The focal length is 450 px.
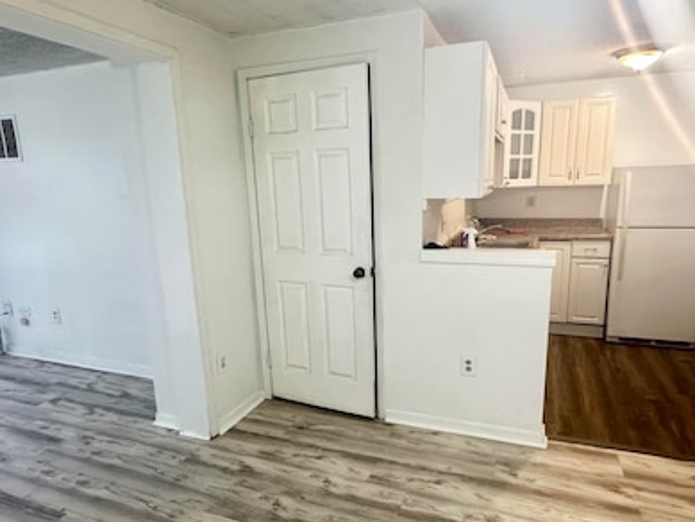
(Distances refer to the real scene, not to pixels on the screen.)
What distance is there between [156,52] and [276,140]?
0.78 metres

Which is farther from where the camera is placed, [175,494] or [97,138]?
[97,138]

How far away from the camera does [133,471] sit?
7.98 feet

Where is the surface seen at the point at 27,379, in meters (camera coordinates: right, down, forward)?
(-2.62, 0.98, 3.70)

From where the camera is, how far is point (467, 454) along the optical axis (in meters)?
2.44

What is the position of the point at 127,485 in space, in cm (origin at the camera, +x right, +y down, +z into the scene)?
(-114, 117, 232)

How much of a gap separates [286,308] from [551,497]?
1.85 m

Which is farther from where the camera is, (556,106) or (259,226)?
(556,106)

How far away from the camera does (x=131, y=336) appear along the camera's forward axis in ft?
12.0

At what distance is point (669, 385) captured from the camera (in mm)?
3151

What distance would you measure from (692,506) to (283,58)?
315cm

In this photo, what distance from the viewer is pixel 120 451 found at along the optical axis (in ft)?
8.60

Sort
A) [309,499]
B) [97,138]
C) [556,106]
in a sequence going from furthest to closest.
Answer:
[556,106] > [97,138] > [309,499]

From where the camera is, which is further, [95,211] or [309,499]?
[95,211]

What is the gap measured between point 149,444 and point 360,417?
1295 mm

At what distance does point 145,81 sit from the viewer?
247 centimetres

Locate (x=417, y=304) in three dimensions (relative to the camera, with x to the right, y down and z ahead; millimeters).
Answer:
(424, 268, 2670)

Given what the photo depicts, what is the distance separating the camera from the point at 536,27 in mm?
2807

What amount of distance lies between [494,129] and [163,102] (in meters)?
1.92

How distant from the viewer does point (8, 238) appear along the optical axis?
4.04 metres

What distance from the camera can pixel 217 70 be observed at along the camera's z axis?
9.01ft

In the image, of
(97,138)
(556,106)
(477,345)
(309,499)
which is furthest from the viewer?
(556,106)

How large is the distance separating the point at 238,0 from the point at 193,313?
65.8 inches
